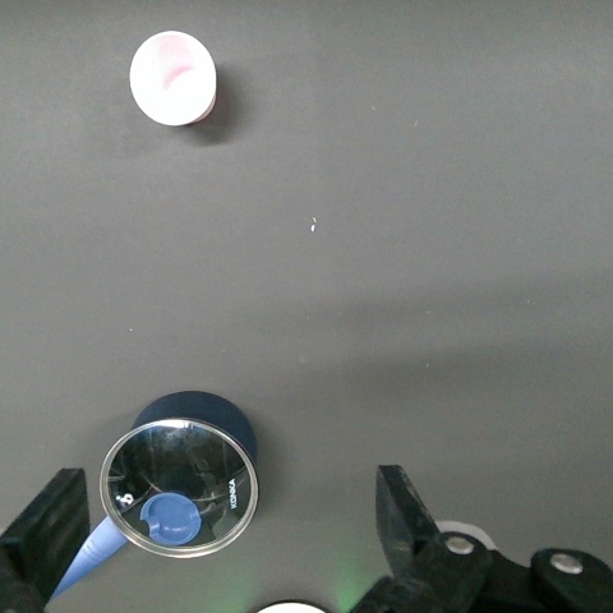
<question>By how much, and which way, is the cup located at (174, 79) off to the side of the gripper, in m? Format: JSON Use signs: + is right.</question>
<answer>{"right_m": -0.072}</answer>
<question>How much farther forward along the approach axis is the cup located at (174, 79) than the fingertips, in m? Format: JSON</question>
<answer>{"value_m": 0.307}</answer>
